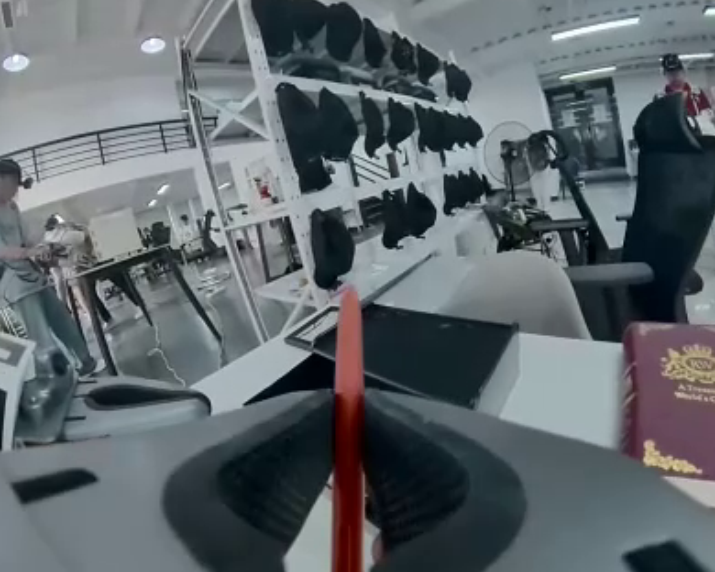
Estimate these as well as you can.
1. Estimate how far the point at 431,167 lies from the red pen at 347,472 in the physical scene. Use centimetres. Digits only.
160
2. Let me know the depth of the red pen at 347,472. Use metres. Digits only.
0.10
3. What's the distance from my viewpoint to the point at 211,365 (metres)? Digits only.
1.61
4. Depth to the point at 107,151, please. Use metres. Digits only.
4.20
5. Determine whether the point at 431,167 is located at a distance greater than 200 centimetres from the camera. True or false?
False.
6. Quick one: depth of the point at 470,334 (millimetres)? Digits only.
327
